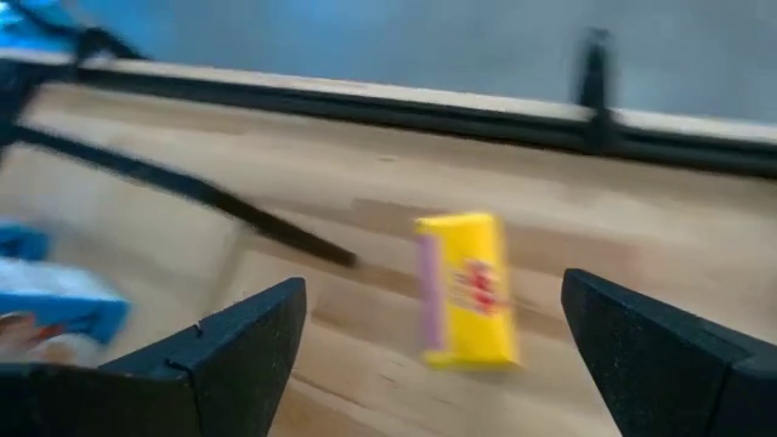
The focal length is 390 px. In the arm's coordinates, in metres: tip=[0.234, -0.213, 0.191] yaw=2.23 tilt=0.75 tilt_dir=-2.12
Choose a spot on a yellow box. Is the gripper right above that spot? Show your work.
Yellow box: at (468, 291)
Going straight down, the gripper lands at: (473, 313)
Offset right in the image ≈ -0.002 m
Offset up in the image ≈ 0.009 m
Image right, in the arm's axes = (cos(yaw), sin(yaw)) = (cos(2.23), sin(2.23)) = (-0.612, 0.790)
Image up, in the arm's axes = (-sin(yaw), cos(yaw)) = (-0.790, -0.612)
Move = offset right × image right + offset up × image up = -0.002 × (-0.612, 0.790) + 0.009 × (-0.790, -0.612) = (-0.006, -0.007) m
Target = tip + move = (0.234, -0.213) + (-0.006, -0.007) = (0.228, -0.220) m
Length of the move = √((-0.006)² + (-0.007)²) = 0.009 m
Lined up (within 0.02 m)? 0.009 < 0.02, so yes
